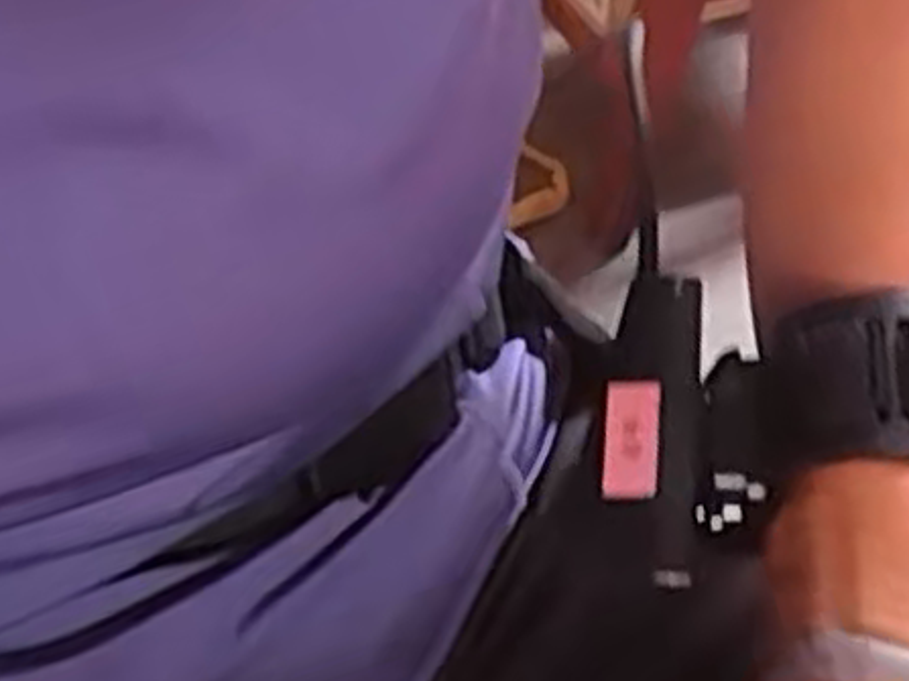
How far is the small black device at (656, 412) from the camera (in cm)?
30.0
